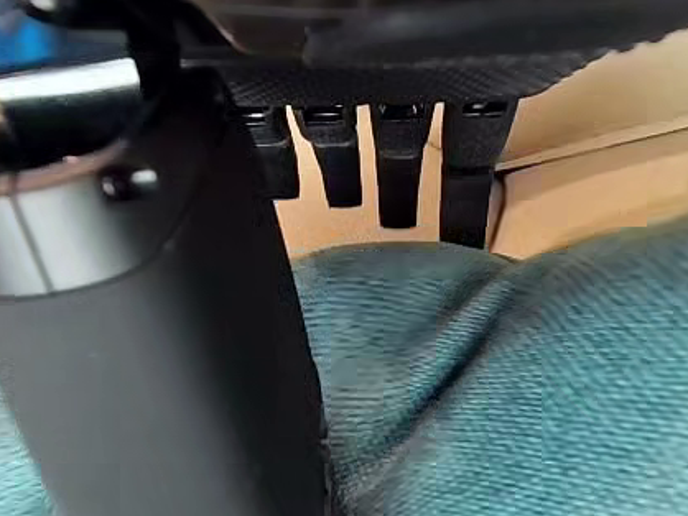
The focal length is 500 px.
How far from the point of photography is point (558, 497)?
0.243ft

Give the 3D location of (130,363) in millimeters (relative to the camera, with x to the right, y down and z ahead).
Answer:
(-22, 11, 52)

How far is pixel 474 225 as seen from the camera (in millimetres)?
137

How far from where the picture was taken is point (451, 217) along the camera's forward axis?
0.14 m

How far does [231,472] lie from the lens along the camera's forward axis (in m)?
0.06

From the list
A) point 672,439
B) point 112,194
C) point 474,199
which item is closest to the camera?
point 112,194

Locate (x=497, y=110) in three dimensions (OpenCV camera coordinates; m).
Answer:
(0.031, -0.030, 0.100)

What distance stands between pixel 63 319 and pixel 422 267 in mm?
77

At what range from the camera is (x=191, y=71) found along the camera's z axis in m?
0.06

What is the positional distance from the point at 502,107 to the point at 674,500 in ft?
0.23

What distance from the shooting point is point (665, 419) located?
2.96 inches

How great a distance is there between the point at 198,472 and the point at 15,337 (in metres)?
0.02

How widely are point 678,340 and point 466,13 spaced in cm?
6.2

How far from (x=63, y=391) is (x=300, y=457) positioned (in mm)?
33

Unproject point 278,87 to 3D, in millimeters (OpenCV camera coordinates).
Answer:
(-10, -28, 79)

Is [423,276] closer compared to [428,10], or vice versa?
[428,10]

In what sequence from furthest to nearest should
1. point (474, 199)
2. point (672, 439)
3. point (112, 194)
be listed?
point (474, 199) > point (672, 439) > point (112, 194)

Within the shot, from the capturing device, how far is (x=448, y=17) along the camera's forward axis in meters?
0.05

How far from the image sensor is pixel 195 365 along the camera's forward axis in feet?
0.18

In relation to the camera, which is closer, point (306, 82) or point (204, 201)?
point (204, 201)

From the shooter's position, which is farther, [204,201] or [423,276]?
[423,276]

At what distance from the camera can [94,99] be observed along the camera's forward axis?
0.174ft
